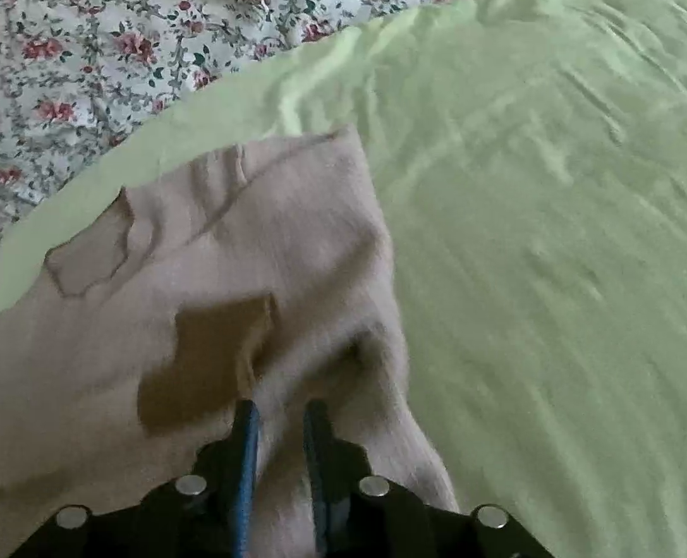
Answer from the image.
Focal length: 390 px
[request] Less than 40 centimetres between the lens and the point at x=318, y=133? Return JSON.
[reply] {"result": true}
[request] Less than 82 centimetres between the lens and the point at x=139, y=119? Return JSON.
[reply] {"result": true}
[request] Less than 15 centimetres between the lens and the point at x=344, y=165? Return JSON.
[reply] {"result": false}
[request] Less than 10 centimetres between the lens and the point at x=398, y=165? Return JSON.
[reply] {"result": false}
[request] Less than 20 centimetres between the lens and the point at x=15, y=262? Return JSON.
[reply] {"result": false}
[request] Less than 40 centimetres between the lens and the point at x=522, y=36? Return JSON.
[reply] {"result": true}
